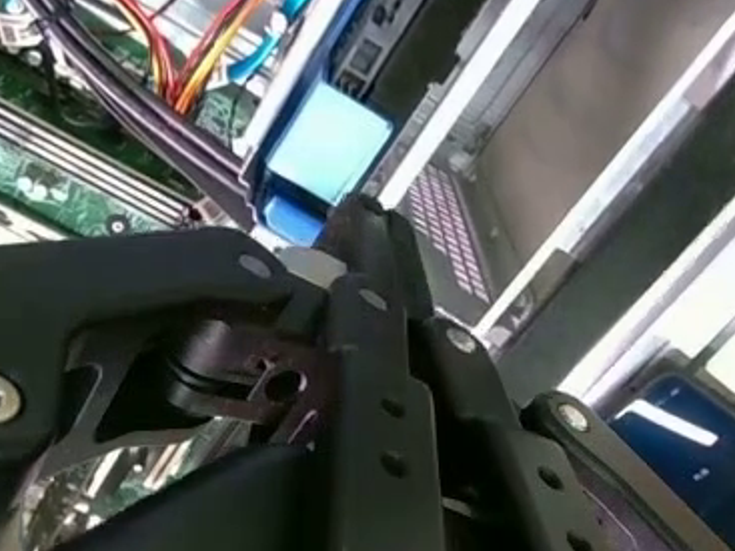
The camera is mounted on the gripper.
1. what depth is the disk at 321,145 at
(Unit: millimetres) Return JSON.
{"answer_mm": 200}
2. Tell me how far into the scene the surface at 717,199 sits, measured from the camera. (Unit: millimetres) Return JSON.
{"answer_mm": 192}
3. Tell me the distance between the disk at 321,145 and the surface at 717,199. (Unit: millimetres) Return JSON.
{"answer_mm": 95}
4. Guess how far the surface at 265,231 is from the lens. (Unit: millimetres) Return JSON.
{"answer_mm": 209}
